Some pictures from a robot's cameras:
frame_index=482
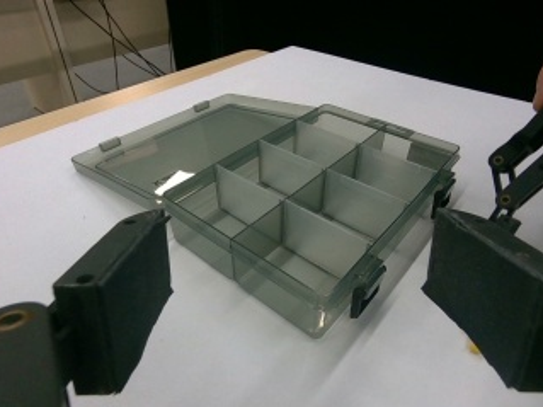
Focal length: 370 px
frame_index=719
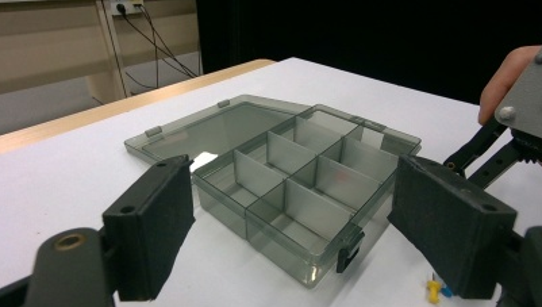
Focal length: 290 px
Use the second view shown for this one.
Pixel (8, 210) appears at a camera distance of 0.261 m.
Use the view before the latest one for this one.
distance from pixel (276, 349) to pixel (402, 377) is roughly 0.066 m
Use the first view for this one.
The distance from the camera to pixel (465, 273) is 0.085 m.
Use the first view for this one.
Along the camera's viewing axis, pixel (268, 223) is 0.232 m out.
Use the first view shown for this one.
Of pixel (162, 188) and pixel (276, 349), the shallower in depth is pixel (276, 349).
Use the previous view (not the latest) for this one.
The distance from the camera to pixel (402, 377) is 0.189 m.
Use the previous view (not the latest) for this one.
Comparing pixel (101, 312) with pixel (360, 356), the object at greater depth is pixel (360, 356).
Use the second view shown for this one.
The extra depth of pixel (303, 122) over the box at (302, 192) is 0.096 m.
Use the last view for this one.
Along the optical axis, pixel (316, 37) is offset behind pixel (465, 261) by 1.028 m.
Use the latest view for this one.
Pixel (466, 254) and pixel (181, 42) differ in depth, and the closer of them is pixel (466, 254).
